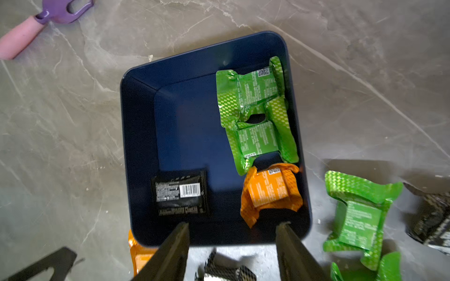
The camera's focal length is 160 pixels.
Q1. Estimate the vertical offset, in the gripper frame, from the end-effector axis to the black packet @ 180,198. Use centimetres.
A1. 6 cm down

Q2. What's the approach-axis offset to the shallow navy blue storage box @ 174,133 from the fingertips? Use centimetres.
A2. approximately 14 cm

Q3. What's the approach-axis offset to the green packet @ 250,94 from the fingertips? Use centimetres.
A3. approximately 13 cm

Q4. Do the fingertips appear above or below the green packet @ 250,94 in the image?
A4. below

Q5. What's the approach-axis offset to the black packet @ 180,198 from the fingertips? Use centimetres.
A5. approximately 9 cm

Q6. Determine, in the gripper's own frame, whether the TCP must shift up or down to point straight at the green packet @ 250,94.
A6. up

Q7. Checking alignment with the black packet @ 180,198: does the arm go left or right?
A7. left

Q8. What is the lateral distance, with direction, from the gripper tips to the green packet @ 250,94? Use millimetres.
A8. 25 mm to the right

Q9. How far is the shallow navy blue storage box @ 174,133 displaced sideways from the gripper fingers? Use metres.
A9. 0.08 m to the left

